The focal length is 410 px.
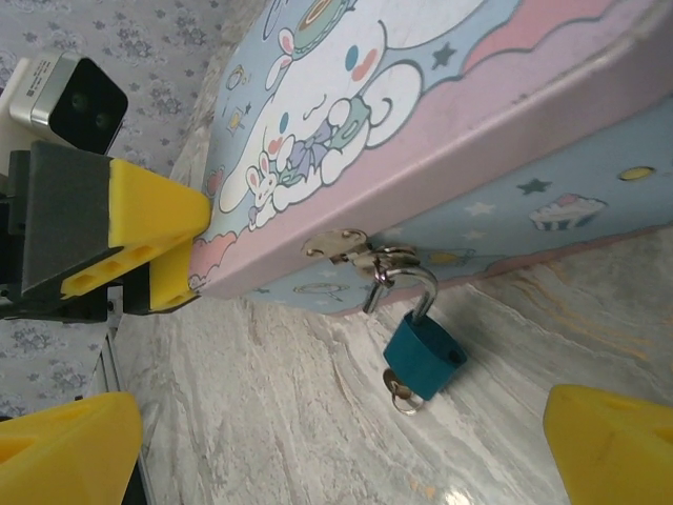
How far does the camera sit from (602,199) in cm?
9.2

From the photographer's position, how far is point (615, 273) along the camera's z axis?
0.11 meters

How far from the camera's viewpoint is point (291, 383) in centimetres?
22.3

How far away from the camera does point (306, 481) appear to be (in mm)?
192

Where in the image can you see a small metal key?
(400, 392)

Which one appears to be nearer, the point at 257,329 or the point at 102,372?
the point at 257,329

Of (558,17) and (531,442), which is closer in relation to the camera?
(558,17)

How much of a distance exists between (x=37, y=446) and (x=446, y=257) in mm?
106

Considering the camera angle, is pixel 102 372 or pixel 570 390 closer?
pixel 570 390

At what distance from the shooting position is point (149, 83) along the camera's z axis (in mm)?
612

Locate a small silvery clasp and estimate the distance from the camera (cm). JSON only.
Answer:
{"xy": [339, 247], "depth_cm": 11.3}

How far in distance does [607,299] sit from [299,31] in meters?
0.13

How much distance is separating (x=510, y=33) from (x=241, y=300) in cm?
26.2

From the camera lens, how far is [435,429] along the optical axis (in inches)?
5.75

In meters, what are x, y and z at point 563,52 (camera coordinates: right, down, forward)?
(0.033, -0.030, 0.060)

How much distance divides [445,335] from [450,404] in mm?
26

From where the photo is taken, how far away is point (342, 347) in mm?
198

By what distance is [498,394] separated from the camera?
0.432 ft

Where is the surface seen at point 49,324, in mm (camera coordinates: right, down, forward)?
(-419, 105, 590)
